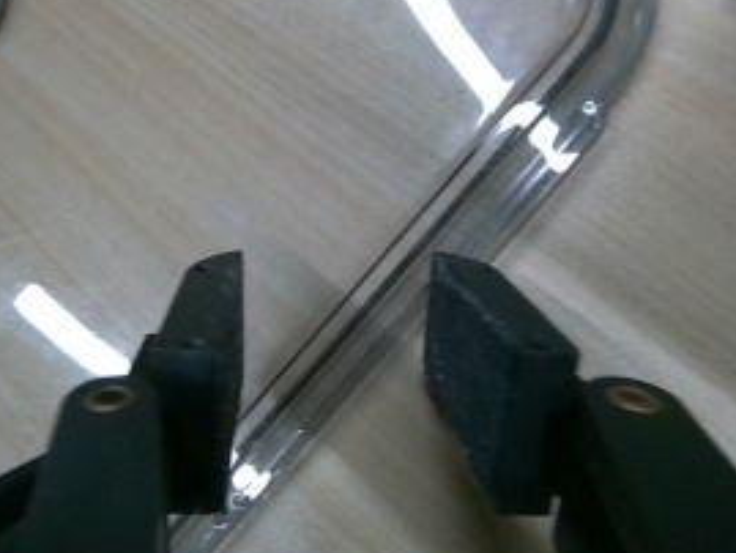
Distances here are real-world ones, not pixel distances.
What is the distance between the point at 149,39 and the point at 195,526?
4.40 inches

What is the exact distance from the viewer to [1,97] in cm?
14.1

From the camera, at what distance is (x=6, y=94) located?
0.141 metres

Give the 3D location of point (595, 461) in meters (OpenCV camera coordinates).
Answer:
(0.023, 0.019, 0.065)

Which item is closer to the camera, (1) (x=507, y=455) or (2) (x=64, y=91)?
(1) (x=507, y=455)

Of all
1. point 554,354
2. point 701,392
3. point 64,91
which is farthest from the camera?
point 64,91

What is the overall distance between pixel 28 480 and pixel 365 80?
0.100 metres

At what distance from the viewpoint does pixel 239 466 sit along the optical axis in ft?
0.374

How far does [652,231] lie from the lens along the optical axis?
0.114 metres

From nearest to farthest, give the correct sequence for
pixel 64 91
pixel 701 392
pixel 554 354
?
pixel 554 354 → pixel 701 392 → pixel 64 91

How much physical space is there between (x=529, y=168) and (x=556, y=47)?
26 millimetres

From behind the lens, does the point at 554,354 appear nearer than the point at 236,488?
Yes

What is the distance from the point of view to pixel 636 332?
0.363 ft

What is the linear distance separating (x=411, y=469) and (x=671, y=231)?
0.207ft

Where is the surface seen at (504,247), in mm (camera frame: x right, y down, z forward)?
(25, -5, 117)

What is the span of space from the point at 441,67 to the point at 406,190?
0.092 ft

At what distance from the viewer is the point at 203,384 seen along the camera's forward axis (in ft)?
0.228

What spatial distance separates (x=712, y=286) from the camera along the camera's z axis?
0.364 feet

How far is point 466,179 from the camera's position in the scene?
0.395 feet

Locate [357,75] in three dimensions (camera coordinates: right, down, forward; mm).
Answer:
(-3, -44, 129)

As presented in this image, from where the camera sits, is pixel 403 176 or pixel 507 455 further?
pixel 403 176

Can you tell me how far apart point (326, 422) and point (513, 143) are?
0.214 ft

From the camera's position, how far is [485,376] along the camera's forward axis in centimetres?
7.8
